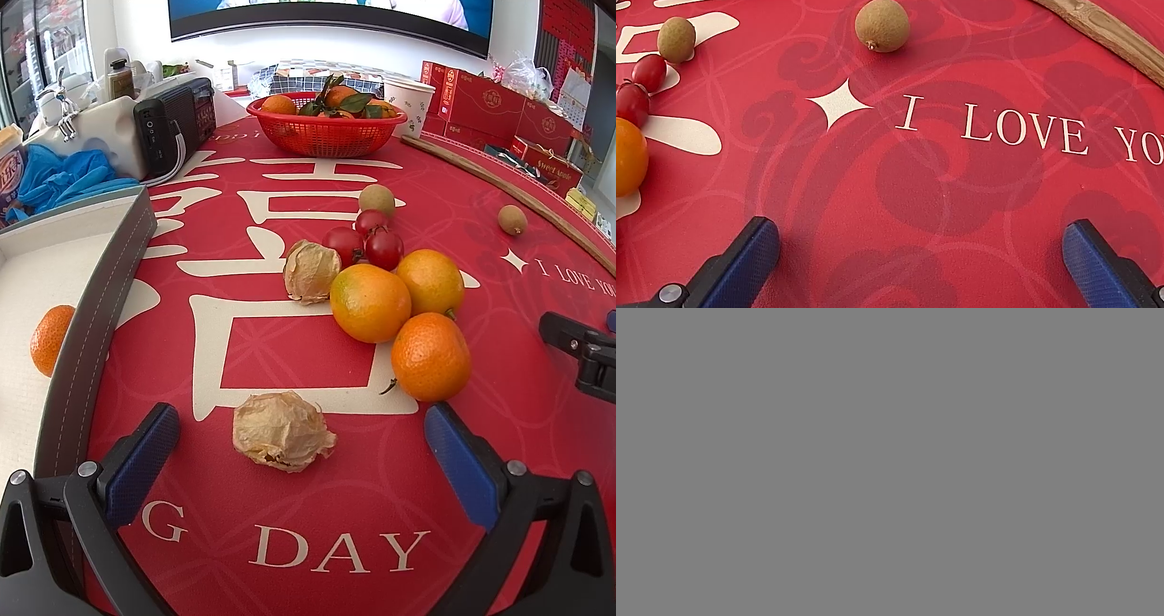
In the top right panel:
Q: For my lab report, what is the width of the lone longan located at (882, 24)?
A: That'd be about 2.7 cm.
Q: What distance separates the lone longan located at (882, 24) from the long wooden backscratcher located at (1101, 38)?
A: approx 12.1 cm
